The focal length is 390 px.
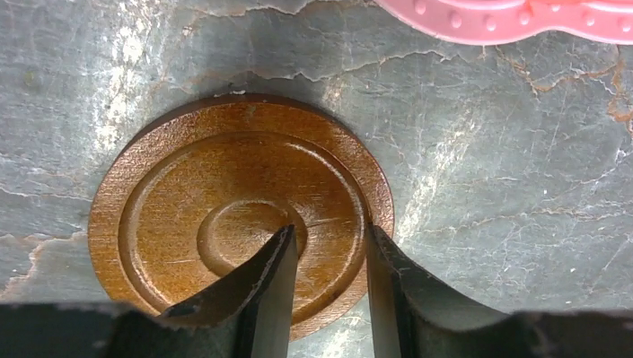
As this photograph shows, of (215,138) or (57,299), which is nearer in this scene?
(215,138)

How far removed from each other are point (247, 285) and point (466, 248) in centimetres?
12.7

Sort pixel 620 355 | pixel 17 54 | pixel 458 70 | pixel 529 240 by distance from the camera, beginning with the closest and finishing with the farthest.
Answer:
pixel 620 355 → pixel 17 54 → pixel 458 70 → pixel 529 240

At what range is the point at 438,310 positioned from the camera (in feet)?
0.228

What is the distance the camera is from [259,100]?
0.422 feet

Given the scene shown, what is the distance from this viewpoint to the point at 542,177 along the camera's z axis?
170mm

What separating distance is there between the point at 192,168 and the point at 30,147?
1.92 inches

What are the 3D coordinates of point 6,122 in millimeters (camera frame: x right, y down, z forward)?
(-93, -17, 120)

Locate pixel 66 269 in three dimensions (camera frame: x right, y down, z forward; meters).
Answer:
(-0.092, 0.034, 0.146)

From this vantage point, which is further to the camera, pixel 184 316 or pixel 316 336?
pixel 316 336

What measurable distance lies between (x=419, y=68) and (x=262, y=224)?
80 millimetres

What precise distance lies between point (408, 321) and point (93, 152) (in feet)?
0.376

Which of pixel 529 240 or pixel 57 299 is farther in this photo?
pixel 529 240

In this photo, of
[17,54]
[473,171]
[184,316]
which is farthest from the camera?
[473,171]

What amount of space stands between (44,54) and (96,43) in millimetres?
15

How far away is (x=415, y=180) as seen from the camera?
0.516ft

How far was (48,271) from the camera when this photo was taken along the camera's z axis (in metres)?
0.145

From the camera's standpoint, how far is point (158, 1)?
0.113 metres

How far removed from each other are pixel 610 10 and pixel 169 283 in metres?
0.180

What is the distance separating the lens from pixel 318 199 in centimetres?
14.5

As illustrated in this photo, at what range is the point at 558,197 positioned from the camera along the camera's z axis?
0.581 ft

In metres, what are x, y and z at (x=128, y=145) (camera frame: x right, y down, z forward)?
(-0.060, -0.011, 0.128)

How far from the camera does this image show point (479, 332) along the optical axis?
0.038 metres
